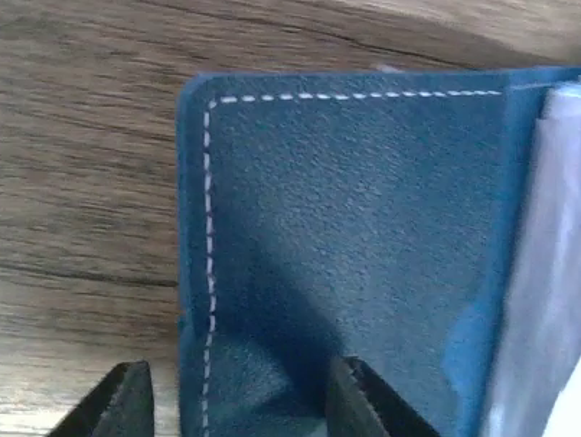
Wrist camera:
### Which one is deeper in the image, the spot at pixel (228,103) or the spot at pixel (43,333)? Answer in a sentence.
The more distant is the spot at pixel (43,333).

### Checking: how far is the spot at pixel (554,364) from my camera right now (cm)? Tell me briefly.
Somewhere near 11.8cm.

### What is the direct line distance between the spot at pixel (43,333) and the spot at pixel (519,346) (cm)? Tell me briefly.
Just about 9.5cm.

### Work out how far the spot at pixel (424,411) is from the camera's viewpoint. In cm, please. Tell me briefly.
Looks like 11.5cm.

### depth from camera for the spot at pixel (169,365)
In cm, please. Tell me briefly.
11.8cm or so.

### What distance separates the spot at pixel (519,346) from the camera (cm)? Tell me briefly.
Approximately 11.7cm.

